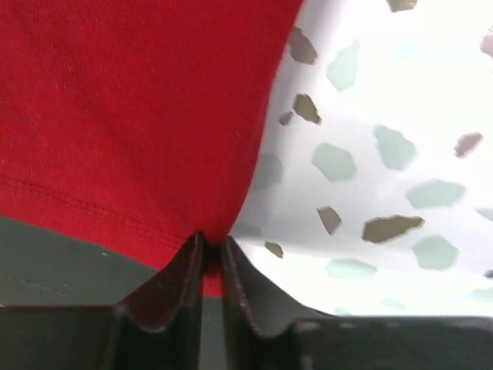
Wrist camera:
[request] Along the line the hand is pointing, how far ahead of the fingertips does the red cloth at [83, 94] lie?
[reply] approximately 1.9 cm
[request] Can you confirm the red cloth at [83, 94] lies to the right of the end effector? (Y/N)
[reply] N
